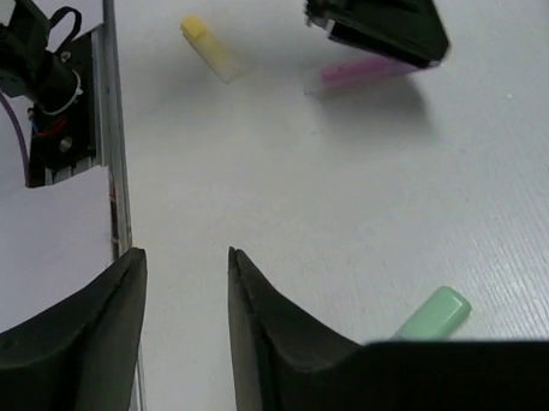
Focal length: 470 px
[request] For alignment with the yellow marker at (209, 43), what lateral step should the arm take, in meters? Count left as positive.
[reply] -0.006
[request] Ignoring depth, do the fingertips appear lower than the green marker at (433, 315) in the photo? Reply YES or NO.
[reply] NO
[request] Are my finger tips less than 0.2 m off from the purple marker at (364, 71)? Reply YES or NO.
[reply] NO
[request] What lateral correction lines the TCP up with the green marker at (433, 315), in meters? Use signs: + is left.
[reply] -0.157
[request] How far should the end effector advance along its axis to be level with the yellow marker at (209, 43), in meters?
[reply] 0.390
